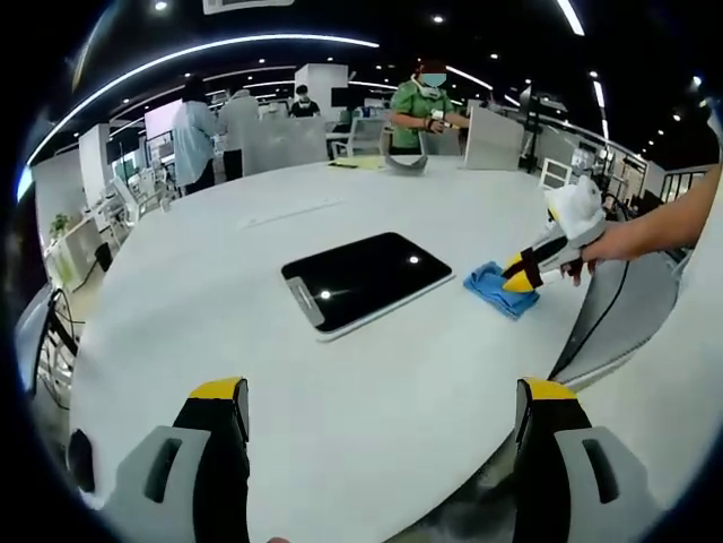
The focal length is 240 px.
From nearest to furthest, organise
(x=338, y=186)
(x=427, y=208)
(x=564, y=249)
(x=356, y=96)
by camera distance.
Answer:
(x=564, y=249)
(x=427, y=208)
(x=338, y=186)
(x=356, y=96)

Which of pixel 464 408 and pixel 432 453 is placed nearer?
pixel 432 453

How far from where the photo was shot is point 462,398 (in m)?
0.205

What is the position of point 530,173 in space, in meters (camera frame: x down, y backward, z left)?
(-0.823, -1.488, -1.240)

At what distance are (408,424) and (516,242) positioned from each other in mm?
463

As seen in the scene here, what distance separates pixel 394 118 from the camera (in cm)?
137.1

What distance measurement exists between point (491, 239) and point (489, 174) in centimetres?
85.9

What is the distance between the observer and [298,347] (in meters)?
0.249

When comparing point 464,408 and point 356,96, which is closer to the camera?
point 464,408

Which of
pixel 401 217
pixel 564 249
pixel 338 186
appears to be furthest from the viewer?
pixel 338 186

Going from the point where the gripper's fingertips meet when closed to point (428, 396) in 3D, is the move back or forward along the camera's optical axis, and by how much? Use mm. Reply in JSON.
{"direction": "forward", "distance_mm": 84}

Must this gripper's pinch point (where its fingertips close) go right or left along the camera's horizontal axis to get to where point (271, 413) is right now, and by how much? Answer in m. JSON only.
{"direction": "left", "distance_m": 0.095}

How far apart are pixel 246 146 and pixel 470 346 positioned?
121.9 cm

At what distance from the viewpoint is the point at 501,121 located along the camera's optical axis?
1045 mm

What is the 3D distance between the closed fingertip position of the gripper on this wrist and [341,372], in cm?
11.9

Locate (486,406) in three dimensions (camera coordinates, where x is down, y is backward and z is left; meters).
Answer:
(0.129, -0.195, -0.111)

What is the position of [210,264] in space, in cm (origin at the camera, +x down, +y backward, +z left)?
(-2.4, -37.0, 30.6)

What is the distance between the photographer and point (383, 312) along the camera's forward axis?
29.6cm

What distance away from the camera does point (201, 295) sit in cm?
30.3

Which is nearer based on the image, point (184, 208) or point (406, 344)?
point (406, 344)

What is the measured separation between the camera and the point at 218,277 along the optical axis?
340 millimetres

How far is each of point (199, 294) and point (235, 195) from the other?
0.538 m

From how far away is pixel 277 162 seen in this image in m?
1.026

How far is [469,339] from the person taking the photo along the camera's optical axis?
265 millimetres

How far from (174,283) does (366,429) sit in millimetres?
401

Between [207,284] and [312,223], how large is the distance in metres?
0.257

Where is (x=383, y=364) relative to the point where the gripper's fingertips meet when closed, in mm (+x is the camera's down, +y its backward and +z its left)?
(41, -114, -11)
